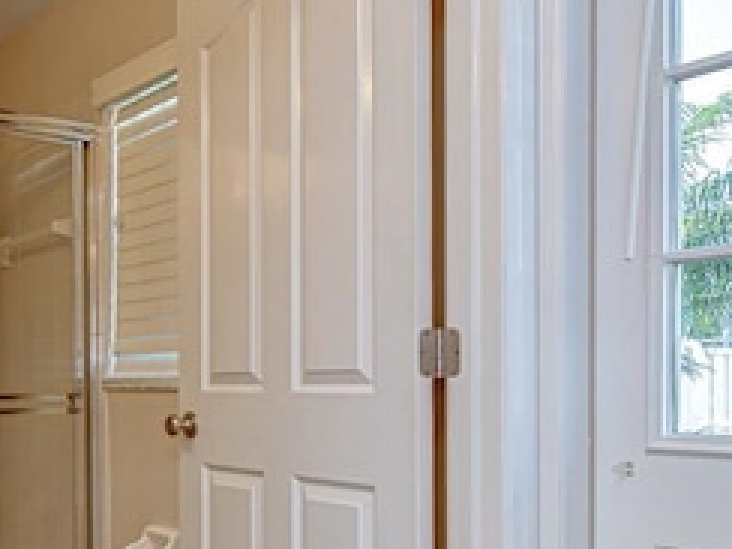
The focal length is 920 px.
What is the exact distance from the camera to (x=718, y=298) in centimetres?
141

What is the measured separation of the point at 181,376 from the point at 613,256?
3.64ft

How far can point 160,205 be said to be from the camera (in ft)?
8.75

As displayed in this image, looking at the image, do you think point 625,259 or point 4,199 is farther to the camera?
point 4,199

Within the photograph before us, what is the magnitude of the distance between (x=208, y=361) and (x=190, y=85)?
2.15ft

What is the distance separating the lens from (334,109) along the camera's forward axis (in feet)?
5.86

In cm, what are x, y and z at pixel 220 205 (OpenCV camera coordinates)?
(-33, -15, 208)

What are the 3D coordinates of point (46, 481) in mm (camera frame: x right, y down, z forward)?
(-1039, 677, 2914)

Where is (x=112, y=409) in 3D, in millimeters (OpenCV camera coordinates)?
(-785, 423, 2799)

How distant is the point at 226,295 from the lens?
2026 millimetres

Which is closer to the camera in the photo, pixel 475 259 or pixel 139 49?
pixel 475 259

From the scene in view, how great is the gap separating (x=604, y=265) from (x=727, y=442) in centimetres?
35

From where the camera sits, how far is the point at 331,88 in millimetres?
1795

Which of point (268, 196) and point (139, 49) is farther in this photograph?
point (139, 49)

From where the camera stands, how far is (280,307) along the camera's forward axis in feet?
6.12

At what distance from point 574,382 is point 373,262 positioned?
0.42m

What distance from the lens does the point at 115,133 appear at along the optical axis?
9.54ft

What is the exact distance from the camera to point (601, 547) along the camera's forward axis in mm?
1497

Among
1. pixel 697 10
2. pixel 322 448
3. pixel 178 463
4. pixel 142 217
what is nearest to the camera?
pixel 697 10

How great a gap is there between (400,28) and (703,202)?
60 centimetres

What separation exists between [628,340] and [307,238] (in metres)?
0.66

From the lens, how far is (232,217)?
2.03m

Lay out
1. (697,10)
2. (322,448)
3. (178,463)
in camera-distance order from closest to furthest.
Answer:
(697,10) → (322,448) → (178,463)
